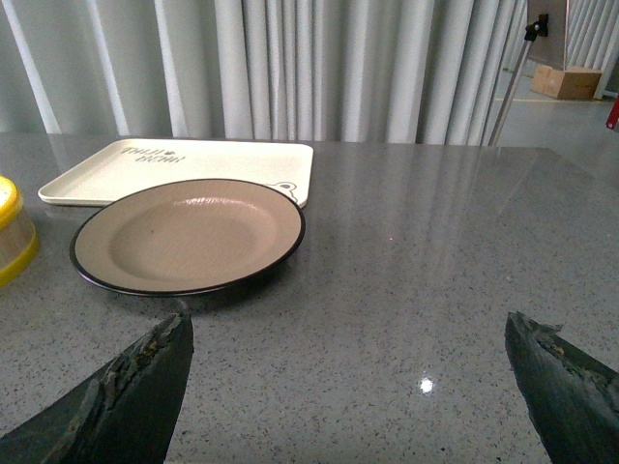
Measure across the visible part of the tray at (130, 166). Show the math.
Actual size ≈ 38.4 cm
Edges: (67, 171), (310, 172)
Size in pixels = √((310 − 67)² + (172 − 171)²) = 243 px
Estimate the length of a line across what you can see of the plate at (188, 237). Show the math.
Actual size ≈ 21.8 cm
Edges: (71, 248), (304, 226)
Size in pixels = √((304 − 71)² + (248 − 226)²) = 234 px
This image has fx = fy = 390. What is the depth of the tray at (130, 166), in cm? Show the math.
Depth = focal length × actual size / size in pixels = 390 × 38.4 / 243 = 61.6 cm
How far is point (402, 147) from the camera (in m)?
0.79
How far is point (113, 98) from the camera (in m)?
0.77
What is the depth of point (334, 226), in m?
0.49
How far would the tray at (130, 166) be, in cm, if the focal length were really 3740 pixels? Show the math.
Depth = focal length × actual size / size in pixels = 3740 × 38.4 / 243 = 591.0 cm
